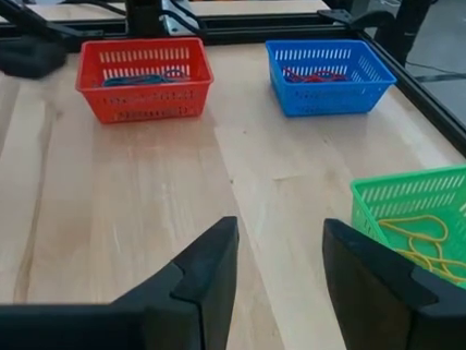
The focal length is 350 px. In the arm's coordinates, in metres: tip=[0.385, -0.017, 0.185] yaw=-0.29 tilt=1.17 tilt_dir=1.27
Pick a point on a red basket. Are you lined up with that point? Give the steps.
Red basket: at (133, 58)
Where the gripper would land, going straight down: below the picture
Error right in the picture: about -0.164 m
Error up in the picture: about 0.379 m
Picture right, in the arm's axes = (cos(yaw), sin(yaw)) = (cos(-0.29), sin(-0.29)) = (0.958, -0.286)
Picture up, in the arm's axes = (-sin(yaw), cos(yaw)) = (0.286, 0.958)
Move = error right * picture right + error up * picture up = -0.164 * (0.958, -0.286) + 0.379 * (0.286, 0.958) = (-0.049, 0.410) m
Target = tip + move = (0.385, -0.017) + (-0.049, 0.410) = (0.336, 0.393) m
Distance to move = sqrt((-0.049)^2 + 0.410^2) = 0.413 m
Lined up (within 0.02 m)? 0.413 >= 0.02, so no
